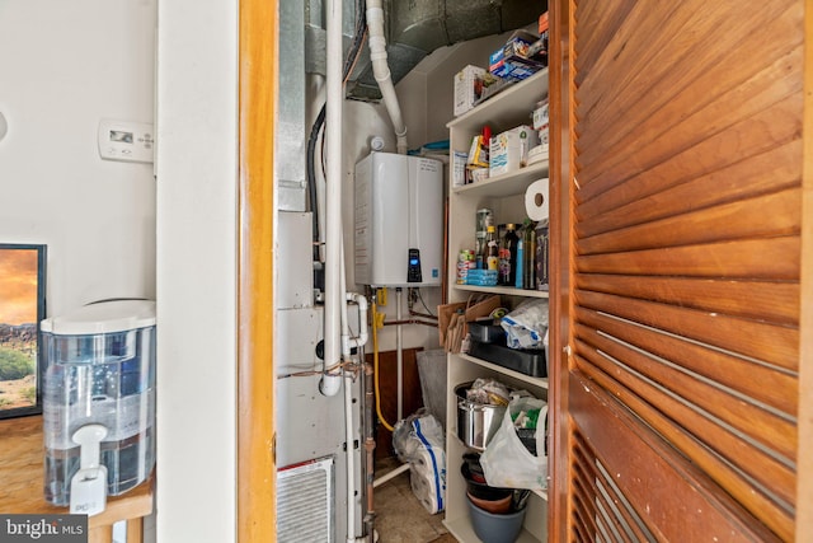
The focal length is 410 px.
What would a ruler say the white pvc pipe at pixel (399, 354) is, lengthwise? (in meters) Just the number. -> 0.65
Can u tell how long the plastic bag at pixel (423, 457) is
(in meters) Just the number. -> 0.42
